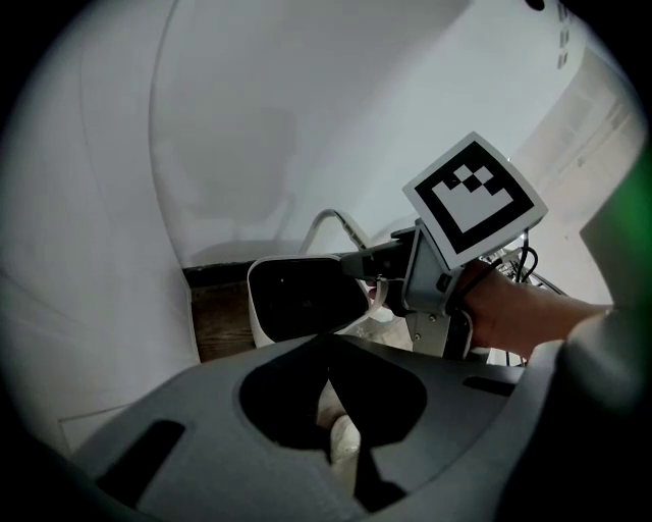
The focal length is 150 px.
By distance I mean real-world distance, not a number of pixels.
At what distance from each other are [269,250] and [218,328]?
259mm

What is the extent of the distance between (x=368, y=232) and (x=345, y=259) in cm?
40.1

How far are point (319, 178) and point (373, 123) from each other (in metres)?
0.136

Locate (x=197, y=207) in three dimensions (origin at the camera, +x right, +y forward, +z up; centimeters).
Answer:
(-20.4, 20.0, 8.9)

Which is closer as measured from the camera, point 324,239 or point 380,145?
point 380,145

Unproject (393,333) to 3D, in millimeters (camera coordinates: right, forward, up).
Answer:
(315, 615, -321)

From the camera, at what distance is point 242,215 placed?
0.264 metres

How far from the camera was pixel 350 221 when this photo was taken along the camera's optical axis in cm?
20.2

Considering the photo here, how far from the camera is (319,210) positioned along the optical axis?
13.57 inches

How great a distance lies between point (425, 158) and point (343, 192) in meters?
0.242

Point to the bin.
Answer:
(267, 311)

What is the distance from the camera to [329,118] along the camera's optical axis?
173mm

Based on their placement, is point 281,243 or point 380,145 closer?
point 380,145

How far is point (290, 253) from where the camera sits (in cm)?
45.6

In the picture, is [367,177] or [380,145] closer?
[380,145]

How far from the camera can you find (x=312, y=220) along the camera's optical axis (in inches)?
14.44

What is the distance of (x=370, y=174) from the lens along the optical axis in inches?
11.96

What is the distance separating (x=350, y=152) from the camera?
0.782ft
